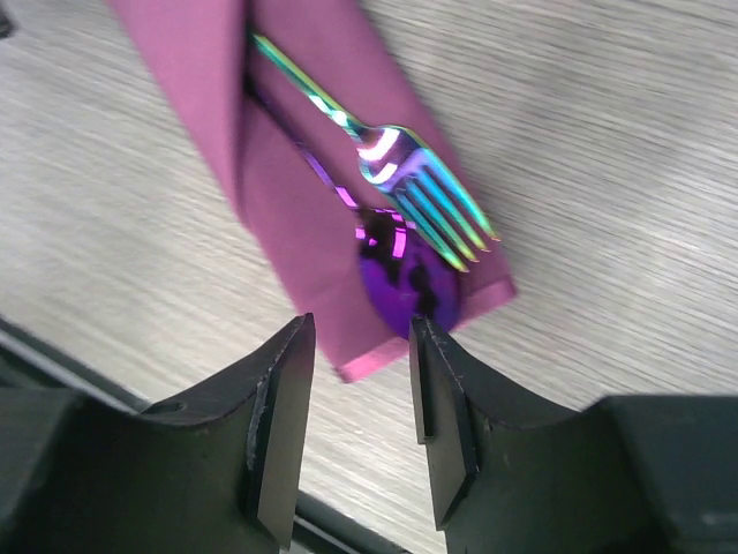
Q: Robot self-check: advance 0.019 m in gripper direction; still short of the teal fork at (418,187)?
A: Yep
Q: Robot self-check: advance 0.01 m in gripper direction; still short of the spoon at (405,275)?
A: Yep
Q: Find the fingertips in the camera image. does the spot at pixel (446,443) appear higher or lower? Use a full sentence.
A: In the camera image, the spot at pixel (446,443) appears lower than the fingertips.
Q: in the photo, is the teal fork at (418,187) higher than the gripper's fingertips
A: Yep.
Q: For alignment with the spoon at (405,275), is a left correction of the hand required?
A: Nope
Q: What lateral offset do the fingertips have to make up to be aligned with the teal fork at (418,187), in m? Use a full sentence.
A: The side offset from the fingertips to the teal fork at (418,187) works out to 0.020 m to the right.
